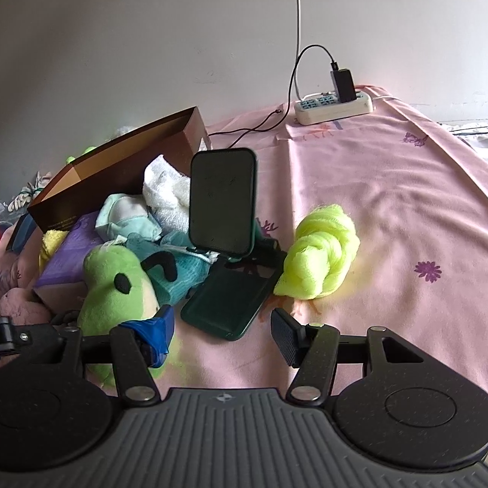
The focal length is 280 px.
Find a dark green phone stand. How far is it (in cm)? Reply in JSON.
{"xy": [247, 270], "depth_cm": 27.7}
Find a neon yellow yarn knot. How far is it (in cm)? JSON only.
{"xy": [320, 256], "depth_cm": 20.6}
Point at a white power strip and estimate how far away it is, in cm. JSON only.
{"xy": [323, 107], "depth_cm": 50.6}
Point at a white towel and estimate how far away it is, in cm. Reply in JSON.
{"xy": [165, 186], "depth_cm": 34.3}
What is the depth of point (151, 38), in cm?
61.2
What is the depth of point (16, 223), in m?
0.76
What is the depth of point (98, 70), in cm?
66.9
